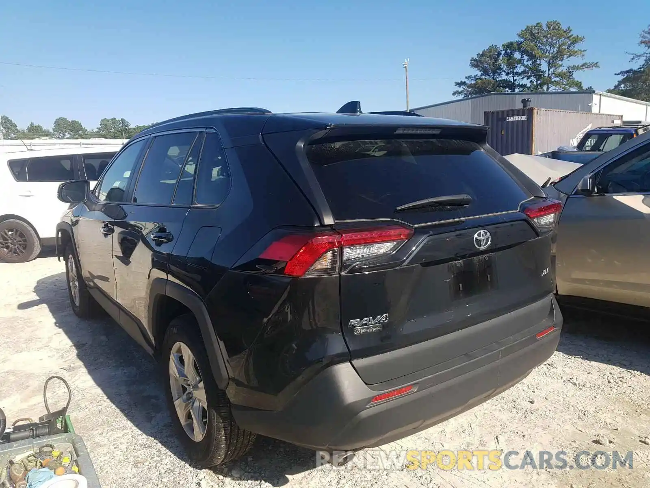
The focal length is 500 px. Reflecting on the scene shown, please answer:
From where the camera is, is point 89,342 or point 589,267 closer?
point 589,267

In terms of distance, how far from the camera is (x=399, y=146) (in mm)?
2336

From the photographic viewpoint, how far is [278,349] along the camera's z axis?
1942 mm

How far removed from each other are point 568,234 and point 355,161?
8.61ft

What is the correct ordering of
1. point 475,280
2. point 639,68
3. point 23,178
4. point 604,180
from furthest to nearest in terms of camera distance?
point 639,68 > point 23,178 > point 604,180 > point 475,280

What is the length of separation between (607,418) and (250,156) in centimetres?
264

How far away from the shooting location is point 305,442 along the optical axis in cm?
198

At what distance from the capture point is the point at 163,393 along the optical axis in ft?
11.7

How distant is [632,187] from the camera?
3852 millimetres

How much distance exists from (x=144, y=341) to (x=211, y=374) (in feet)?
3.42

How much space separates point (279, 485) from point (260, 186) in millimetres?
1532

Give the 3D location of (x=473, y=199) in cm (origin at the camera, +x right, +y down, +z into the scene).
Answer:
(70, -21, 234)

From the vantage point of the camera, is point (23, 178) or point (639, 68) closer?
point (23, 178)

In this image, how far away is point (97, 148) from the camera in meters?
9.20

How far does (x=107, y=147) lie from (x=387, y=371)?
9.08 metres

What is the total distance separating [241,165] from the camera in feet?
7.56

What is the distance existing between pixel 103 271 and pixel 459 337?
2914 mm

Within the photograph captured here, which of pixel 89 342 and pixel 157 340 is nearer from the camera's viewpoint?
pixel 157 340

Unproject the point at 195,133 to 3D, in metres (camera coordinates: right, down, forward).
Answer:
(-0.74, -0.63, 2.85)

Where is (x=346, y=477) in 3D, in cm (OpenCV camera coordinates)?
(11, 121, 259)

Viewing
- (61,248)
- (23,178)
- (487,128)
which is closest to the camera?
(487,128)

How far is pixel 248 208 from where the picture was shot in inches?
84.5

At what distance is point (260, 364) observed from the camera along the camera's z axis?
2.01m
